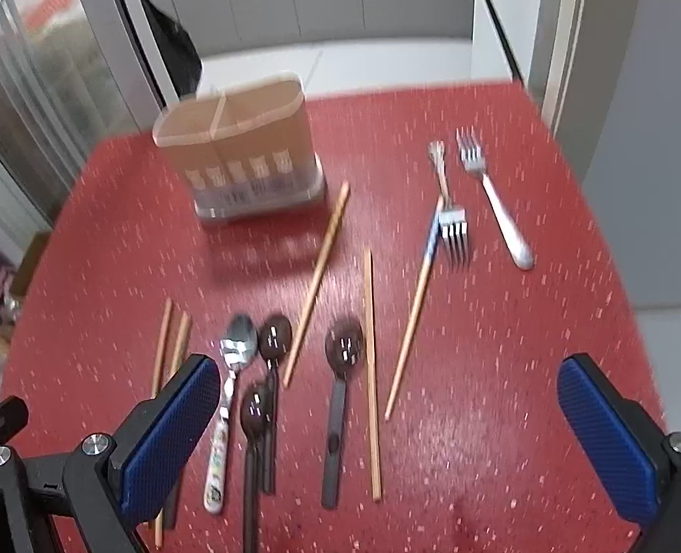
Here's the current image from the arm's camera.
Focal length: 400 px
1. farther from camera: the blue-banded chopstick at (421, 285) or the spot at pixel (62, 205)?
The spot at pixel (62, 205)
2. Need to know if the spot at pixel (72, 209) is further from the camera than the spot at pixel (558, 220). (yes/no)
Yes
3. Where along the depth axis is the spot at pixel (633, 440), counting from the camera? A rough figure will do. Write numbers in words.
Sixty-four millimetres
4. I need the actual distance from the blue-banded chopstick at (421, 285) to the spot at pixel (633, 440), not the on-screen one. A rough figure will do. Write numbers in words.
Three hundred four millimetres
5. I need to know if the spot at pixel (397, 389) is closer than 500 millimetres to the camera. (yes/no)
Yes
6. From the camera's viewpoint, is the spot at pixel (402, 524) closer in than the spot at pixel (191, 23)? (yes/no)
Yes
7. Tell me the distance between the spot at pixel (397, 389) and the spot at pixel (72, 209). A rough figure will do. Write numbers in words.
Five hundred seventy-four millimetres
